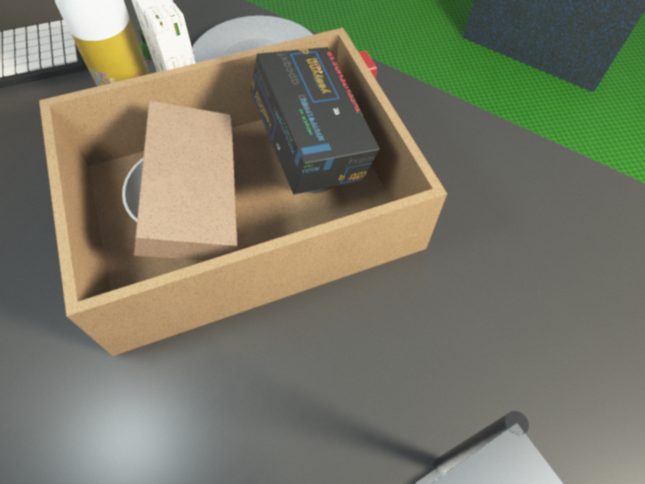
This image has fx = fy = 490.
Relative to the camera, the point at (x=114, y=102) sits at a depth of 24.7 inches.
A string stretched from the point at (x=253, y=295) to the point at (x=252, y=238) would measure 3.9 inches.
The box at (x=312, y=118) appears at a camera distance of 22.1 inches.
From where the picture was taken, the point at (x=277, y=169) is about 27.5 inches away.
